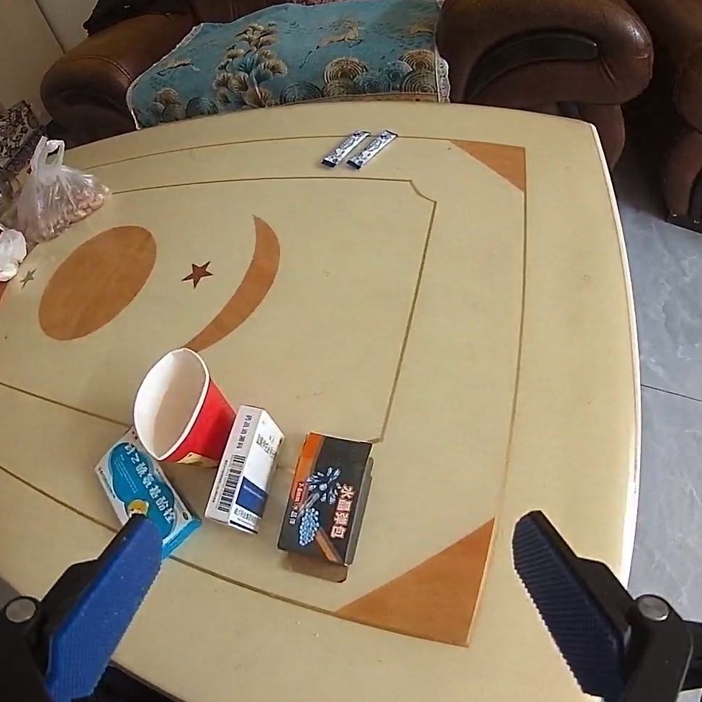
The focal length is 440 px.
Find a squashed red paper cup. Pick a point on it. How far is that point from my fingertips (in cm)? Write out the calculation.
Where the fingertips would meet: pixel (339, 515), depth ≈ 12.9 cm
Squashed red paper cup: pixel (187, 410), depth ≈ 30.5 cm
Ahead = object depth - fingertip depth = 30.5 - 12.9 = 17.6 cm
Right of the fingertips ≈ -10.7 cm
Down from the fingertips ≈ -2.4 cm
Straight-line distance = √(ahead² + right² + down²) = √(17.6² + (-10.7)² + (-2.4)²) = 20.7 cm
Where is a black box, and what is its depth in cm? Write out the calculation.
Location: (331, 500)
Edge pixels: (314, 559), (338, 438)
Span in the image = √((338 - 314)² + (559 - 438)²) = 123 px
Real span ≈ 9.1 cm
Depth = focal length · real span / span in the image = 440 · 9.1 / 123 = 32.6 cm
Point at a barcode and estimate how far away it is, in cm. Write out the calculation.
Location: (230, 487)
Edge pixels: (223, 511), (240, 455)
Span in the image = √((240 - 223)² + (511 - 455)²) = 59 px
Real span ≈ 4.0 cm
Depth = focal length · real span / span in the image = 440 · 4.0 / 59 = 29.8 cm
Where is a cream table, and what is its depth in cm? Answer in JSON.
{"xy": [485, 353], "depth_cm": 36.4}
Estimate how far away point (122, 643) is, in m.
0.311
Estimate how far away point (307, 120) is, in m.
0.588
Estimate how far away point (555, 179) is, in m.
0.442
